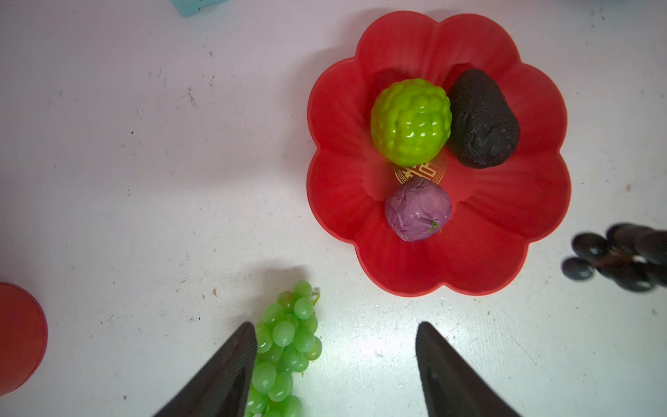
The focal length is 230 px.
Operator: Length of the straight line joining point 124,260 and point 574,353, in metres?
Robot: Estimated: 0.502 metres.
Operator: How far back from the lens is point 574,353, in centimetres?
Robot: Roughly 26.1 centimetres from the viewpoint.
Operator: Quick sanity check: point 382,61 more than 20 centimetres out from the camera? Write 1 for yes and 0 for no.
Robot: 1
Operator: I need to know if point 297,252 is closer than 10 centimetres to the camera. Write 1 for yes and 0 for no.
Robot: 0
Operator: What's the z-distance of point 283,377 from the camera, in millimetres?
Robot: About 198 millimetres.
